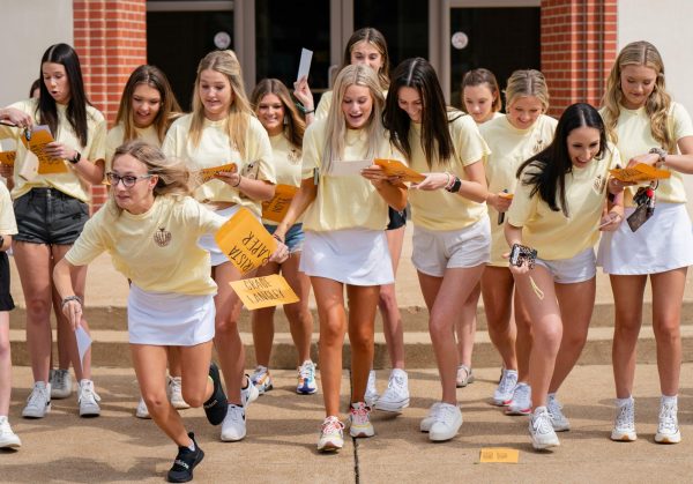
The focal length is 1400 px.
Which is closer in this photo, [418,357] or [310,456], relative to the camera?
[310,456]

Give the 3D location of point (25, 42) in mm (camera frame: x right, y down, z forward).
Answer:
(-2770, -1727, 12086)

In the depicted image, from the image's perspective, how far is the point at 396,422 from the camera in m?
7.84

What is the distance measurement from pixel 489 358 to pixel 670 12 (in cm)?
459

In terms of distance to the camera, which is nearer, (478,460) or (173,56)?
(478,460)

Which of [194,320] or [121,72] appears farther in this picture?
[121,72]

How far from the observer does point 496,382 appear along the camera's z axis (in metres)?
8.79

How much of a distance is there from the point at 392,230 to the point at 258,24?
652 centimetres

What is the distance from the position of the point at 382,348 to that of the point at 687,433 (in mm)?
2303

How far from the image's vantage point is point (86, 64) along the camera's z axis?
11984 millimetres

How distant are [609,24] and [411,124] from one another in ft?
17.7

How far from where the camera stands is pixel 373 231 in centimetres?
733

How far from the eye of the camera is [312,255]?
7281 millimetres

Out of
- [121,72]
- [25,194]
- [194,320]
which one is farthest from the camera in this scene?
[121,72]

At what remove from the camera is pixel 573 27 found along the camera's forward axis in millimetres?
12266

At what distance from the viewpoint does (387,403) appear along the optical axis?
7.96m

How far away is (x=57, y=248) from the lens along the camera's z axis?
8.12 meters

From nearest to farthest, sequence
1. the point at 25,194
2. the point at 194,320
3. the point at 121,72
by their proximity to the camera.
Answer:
the point at 194,320, the point at 25,194, the point at 121,72

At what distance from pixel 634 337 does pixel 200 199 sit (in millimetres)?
2431

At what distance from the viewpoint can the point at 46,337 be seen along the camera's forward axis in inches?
321

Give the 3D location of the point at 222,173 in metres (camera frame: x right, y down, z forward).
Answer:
(-0.65, -0.36, 7.33)

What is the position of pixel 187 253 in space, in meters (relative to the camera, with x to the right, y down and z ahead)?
(-0.77, 0.06, 6.75)

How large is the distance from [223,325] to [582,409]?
2.15 metres
